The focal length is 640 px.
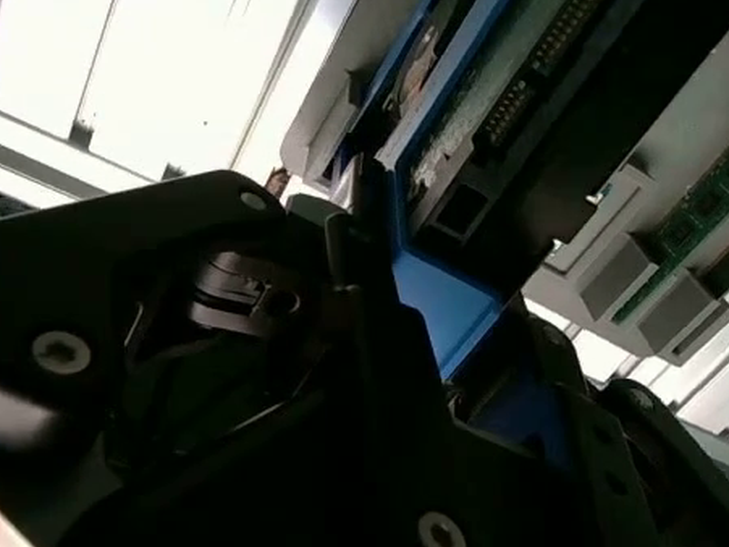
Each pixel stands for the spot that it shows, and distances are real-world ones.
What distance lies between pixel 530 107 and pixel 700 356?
0.879ft

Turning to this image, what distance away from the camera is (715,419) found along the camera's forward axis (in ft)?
1.131

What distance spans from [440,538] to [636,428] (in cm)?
6.4

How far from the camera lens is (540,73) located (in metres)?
0.105

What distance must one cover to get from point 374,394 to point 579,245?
0.699 ft

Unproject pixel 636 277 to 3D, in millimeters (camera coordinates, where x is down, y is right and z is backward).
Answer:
(2, 113, -265)

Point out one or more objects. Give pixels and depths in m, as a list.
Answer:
- disk (526,67): 0.106 m

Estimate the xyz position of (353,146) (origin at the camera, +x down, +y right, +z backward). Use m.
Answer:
(-0.042, -0.004, -0.214)

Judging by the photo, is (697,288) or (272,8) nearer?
(272,8)

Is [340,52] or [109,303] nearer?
[109,303]

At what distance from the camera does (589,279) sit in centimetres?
28.6

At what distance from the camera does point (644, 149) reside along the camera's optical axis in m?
0.257

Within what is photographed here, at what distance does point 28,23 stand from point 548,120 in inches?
8.49

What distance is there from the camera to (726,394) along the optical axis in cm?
33.5

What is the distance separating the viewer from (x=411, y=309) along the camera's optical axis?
0.334ft

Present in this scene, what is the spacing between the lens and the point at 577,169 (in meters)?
0.107

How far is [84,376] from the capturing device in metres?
0.067

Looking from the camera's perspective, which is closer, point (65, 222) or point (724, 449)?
point (65, 222)
